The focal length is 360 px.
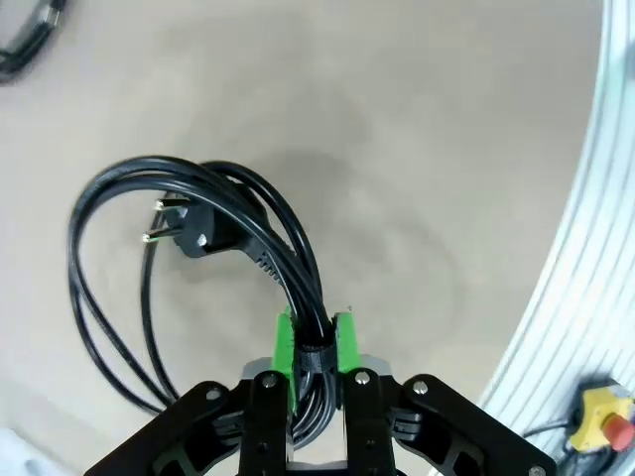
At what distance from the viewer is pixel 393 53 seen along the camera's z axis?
0.543ft

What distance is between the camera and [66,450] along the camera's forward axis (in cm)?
31.9

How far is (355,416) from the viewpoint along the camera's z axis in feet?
0.296

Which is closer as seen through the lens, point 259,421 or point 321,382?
point 259,421

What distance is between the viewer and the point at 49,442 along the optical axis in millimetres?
324

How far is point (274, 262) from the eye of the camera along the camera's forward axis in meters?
0.138

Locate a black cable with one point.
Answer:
[213, 213]

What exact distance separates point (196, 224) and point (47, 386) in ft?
1.035

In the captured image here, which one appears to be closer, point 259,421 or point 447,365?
point 259,421

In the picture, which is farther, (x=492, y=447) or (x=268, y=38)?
(x=268, y=38)

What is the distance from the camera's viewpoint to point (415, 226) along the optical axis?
192 millimetres

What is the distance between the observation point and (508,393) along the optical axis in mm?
378

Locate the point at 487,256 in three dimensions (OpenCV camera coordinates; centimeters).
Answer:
(9.9, 0.6, 19.1)

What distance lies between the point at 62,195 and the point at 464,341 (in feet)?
0.971

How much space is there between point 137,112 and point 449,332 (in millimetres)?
236

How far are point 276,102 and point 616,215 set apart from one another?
38.4 centimetres

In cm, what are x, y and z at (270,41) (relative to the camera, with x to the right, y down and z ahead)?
(-2.4, -11.0, 17.1)

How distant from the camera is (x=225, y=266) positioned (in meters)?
0.213
